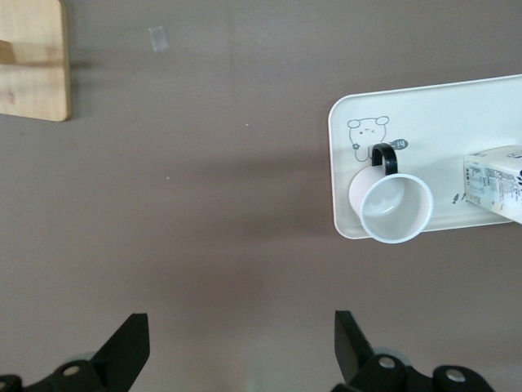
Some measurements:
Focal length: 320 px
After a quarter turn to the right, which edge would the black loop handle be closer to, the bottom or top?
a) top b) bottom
b)

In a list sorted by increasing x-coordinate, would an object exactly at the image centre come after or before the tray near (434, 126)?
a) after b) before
b)

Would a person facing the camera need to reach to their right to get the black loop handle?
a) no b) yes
a)

